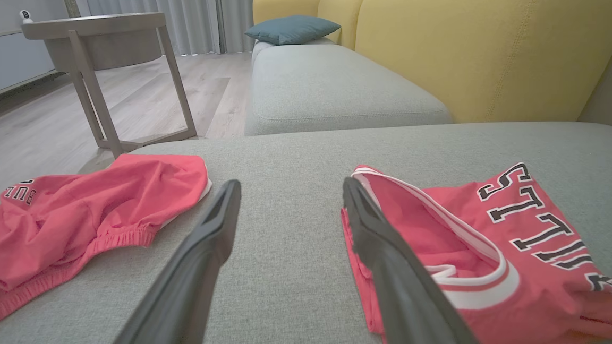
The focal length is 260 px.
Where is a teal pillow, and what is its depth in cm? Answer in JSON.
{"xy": [298, 28], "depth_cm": 162.0}
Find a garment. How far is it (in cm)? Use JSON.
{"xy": [556, 284], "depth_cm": 16.2}
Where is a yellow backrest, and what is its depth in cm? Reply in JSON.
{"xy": [496, 34], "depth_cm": 59.1}
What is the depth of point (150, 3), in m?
3.155
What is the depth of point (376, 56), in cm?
125.9
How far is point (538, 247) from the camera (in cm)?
20.9
